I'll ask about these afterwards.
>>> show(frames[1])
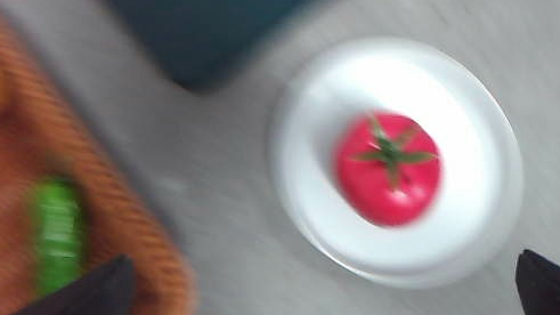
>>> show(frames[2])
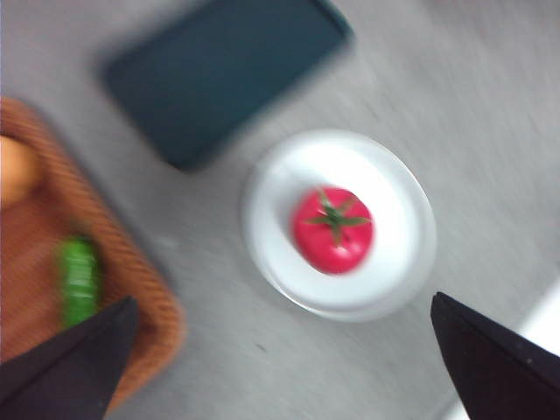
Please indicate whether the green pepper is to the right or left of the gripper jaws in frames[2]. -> left
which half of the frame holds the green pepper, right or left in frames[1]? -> left
